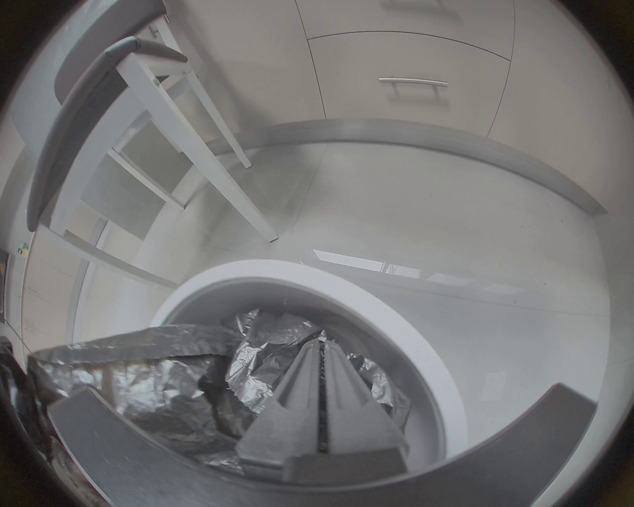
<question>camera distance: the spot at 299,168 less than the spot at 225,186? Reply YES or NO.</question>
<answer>NO.</answer>
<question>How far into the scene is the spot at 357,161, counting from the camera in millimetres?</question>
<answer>463 mm.</answer>
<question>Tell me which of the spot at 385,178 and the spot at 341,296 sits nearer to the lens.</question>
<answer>The spot at 341,296.</answer>
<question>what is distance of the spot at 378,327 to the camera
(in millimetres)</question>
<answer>72 mm.</answer>
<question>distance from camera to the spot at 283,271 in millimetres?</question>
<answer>93 mm.</answer>
